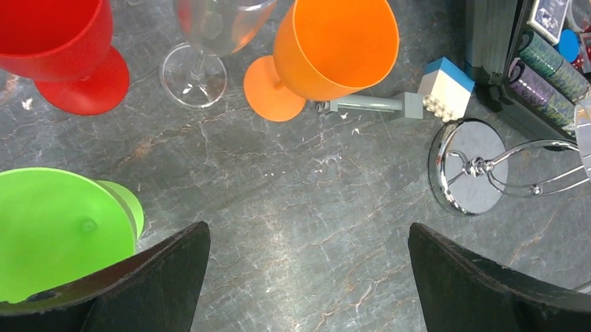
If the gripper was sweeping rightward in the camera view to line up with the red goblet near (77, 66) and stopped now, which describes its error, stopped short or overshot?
overshot
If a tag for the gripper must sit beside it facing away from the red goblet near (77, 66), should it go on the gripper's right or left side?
right
